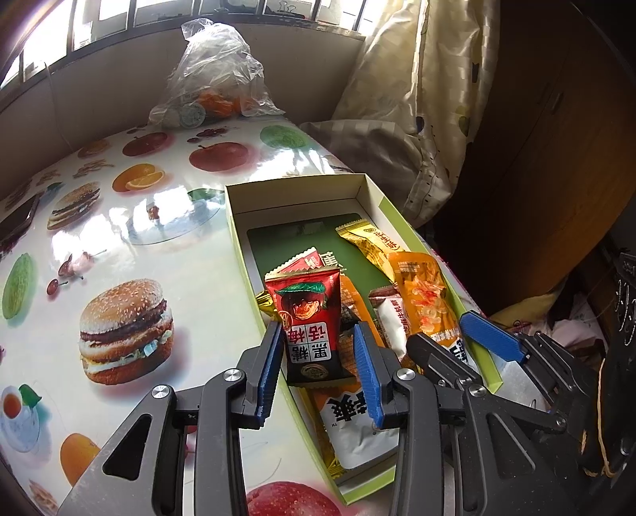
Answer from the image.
Query: How far away from the viewer does the open cardboard box at 294,195 sit?
Result: The open cardboard box at 294,195 sits about 9.0 inches away.
Query: How far does the table at 119,254 lie from the point of view of this shot?
Result: The table at 119,254 sits about 6.8 inches away.
Query: Does pixel 315,201 or pixel 179,287 sit farther from the camera?
Result: Pixel 315,201, by depth.
Query: Give the 3D distance separating pixel 301,317 and the open cardboard box at 294,195.
Result: My estimate is 5.8 inches.
Query: Is it more than 2.5 inches from the camera to pixel 343,443?
Result: Yes
Query: Say which is nearer to the lens: pixel 156,159 or pixel 301,317.
Result: Pixel 301,317, I think.
Query: Report the depth value at pixel 502,393.
Result: Around 6.1 inches.
Query: Give the 3D distance separating the table at 119,254 and pixel 315,201.
Result: Best guess: 8.0 inches.
